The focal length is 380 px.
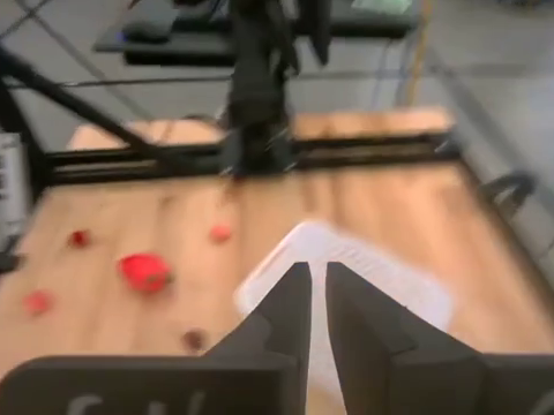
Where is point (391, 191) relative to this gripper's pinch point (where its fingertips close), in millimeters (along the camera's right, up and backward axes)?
(179, 45, -513)

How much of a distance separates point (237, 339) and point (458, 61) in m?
3.33

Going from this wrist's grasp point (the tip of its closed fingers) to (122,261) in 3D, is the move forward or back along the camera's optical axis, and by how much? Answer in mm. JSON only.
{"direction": "forward", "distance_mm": 375}

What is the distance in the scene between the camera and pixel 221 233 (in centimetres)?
55.8

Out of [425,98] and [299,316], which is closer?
[299,316]

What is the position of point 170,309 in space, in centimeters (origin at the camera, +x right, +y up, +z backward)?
(-13.5, -12.9, -47.5)

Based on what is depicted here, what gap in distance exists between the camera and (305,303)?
7.9cm

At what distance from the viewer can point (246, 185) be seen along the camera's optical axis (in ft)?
2.10

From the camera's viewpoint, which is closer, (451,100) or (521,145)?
(521,145)

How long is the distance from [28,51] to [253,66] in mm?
2990

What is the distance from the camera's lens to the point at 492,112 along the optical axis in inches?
92.28

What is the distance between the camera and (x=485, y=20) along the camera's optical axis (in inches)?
136.01

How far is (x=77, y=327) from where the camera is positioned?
1.505ft

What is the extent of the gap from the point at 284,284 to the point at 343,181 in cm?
57.0

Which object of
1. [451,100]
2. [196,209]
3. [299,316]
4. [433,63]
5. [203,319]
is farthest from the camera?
[433,63]

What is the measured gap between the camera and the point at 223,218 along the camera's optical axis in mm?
587

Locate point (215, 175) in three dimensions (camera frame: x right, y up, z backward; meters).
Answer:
(-0.107, 0.055, -0.658)

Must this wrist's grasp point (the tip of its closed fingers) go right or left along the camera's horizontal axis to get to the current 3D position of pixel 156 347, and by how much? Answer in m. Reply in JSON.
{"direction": "left", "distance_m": 0.155}

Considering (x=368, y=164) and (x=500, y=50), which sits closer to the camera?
(x=368, y=164)

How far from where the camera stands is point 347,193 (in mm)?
623

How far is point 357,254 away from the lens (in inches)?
17.25

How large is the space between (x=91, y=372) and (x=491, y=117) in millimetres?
2710

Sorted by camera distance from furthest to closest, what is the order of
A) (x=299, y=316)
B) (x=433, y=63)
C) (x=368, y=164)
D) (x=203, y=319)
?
(x=433, y=63) → (x=368, y=164) → (x=203, y=319) → (x=299, y=316)

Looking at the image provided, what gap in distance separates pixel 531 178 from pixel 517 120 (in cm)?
206.9

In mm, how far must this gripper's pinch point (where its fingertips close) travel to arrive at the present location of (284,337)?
47

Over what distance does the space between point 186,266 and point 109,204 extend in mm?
193

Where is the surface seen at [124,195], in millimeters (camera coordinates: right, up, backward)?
(-254, 20, -627)
